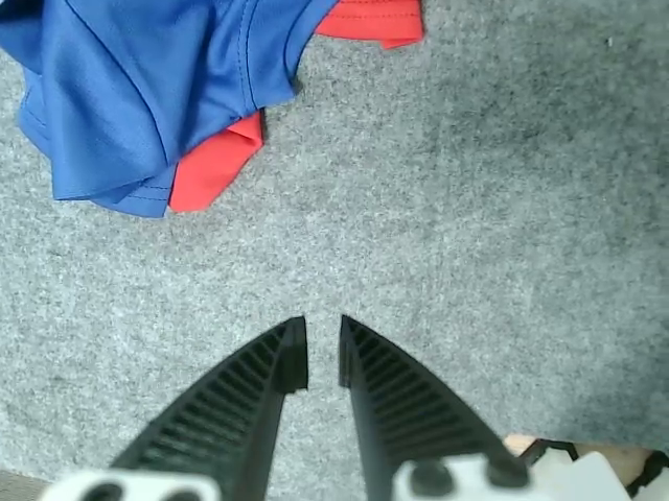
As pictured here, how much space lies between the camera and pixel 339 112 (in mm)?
234

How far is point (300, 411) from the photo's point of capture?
0.272 meters

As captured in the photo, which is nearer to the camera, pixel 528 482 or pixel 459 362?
pixel 528 482

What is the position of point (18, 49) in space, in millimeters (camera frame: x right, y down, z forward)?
(-123, -79, 184)

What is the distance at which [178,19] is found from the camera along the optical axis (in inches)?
7.80

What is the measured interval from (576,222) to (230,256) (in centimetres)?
17.6

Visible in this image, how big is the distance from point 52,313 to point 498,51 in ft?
0.942

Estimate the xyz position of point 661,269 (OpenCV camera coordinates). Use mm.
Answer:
(154, 9, 222)

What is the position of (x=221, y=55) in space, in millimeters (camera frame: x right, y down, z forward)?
(-51, -90, 217)

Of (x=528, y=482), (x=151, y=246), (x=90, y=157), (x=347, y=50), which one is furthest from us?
(x=151, y=246)

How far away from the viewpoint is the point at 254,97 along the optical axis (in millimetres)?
223

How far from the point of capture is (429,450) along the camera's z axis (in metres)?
0.080

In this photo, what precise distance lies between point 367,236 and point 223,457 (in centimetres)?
17.2

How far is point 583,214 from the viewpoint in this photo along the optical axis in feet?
0.732

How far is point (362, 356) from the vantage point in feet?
0.366

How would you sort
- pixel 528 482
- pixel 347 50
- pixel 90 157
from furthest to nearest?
pixel 347 50 > pixel 90 157 > pixel 528 482

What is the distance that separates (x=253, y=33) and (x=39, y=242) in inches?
7.06

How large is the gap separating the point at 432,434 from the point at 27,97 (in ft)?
0.812

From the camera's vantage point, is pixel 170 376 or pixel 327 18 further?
pixel 170 376

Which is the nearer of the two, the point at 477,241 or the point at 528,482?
the point at 528,482

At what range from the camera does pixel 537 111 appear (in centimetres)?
21.8

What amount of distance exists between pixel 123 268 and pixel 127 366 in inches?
2.42

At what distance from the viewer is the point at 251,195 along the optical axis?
0.822ft
